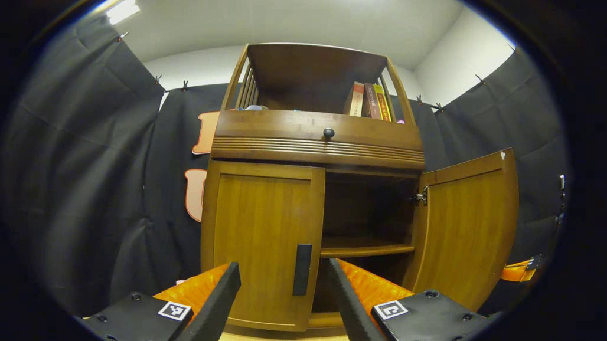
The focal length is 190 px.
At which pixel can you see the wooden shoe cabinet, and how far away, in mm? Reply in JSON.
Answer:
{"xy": [319, 139], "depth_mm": 460}

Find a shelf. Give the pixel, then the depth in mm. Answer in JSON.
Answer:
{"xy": [366, 249], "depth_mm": 443}

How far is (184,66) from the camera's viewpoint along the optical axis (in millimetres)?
1714

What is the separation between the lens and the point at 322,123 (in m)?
0.48

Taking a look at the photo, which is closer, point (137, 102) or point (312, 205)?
point (312, 205)

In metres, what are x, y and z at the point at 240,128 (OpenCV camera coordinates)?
(-0.160, -0.123, 0.453)

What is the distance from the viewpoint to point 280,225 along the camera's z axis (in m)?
0.40

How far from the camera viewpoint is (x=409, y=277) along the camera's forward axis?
38.6cm

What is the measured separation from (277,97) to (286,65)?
205 millimetres

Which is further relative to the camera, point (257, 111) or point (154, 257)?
point (154, 257)

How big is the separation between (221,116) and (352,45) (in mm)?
2323

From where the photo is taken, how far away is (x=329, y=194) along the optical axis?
0.77 meters

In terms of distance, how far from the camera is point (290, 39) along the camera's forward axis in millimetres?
1817

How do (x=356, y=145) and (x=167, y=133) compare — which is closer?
(x=356, y=145)

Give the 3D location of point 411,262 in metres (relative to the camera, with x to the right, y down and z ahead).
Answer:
(0.313, 0.285, 0.408)

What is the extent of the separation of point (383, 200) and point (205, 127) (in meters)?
1.03

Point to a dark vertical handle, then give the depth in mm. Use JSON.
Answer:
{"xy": [303, 261], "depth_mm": 354}

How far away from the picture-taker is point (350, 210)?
768 millimetres

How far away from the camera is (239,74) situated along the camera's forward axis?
57.2 cm

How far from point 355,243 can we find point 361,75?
81.2cm
